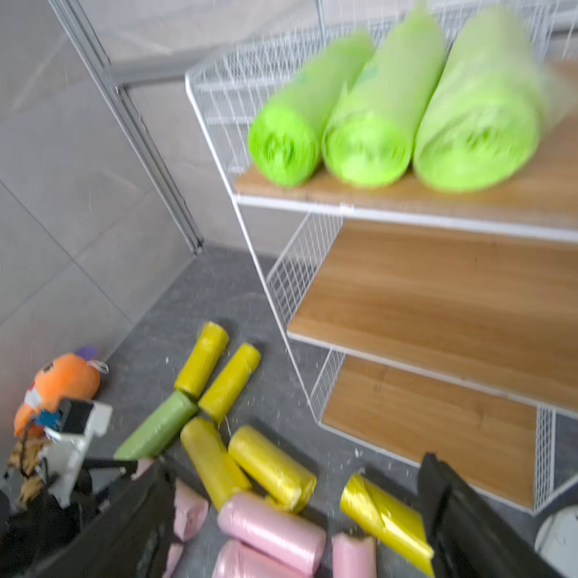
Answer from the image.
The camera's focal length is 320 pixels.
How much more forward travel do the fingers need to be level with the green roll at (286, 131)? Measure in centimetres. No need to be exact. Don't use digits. Fifteen centimetres
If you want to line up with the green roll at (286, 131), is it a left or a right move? Left
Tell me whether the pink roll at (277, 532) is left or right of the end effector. Left
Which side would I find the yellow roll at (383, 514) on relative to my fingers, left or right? Right
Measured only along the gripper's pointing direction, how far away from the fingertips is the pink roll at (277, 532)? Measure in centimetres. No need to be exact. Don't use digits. Eighteen centimetres
